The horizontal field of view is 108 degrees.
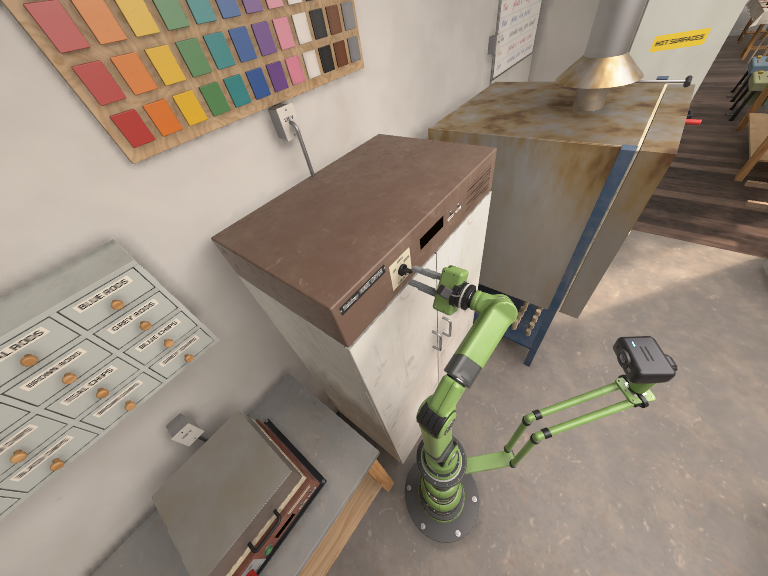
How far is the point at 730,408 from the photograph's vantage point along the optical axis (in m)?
1.709

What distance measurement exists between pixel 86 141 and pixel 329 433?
1.195 metres

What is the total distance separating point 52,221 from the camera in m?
0.631

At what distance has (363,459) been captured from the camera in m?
1.110

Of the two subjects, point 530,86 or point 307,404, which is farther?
point 530,86

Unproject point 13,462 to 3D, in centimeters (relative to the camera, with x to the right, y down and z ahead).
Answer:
(-77.6, 36.6, 58.3)

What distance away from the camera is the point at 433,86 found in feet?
4.984

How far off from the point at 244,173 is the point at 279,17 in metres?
0.457

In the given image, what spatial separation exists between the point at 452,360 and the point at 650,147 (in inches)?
42.75

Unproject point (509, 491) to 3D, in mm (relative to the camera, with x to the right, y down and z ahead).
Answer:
(721, 1170, 1599)

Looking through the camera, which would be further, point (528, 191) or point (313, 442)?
point (528, 191)

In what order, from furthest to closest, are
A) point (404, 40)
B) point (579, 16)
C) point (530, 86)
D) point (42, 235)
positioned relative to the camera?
1. point (579, 16)
2. point (530, 86)
3. point (404, 40)
4. point (42, 235)

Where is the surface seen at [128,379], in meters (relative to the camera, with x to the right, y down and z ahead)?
(-0.660, 0.236, 0.718)

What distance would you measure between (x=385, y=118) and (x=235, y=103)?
0.732 m

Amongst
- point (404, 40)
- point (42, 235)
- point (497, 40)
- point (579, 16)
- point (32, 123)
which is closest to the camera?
point (32, 123)

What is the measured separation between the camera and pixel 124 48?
24.09 inches

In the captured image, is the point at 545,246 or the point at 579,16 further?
the point at 579,16

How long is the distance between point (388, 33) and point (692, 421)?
269.3cm

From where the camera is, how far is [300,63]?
90.9 cm

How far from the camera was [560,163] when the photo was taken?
1133 mm

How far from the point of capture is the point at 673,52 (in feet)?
5.958

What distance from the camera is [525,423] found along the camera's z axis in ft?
2.370

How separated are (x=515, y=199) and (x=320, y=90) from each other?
975mm
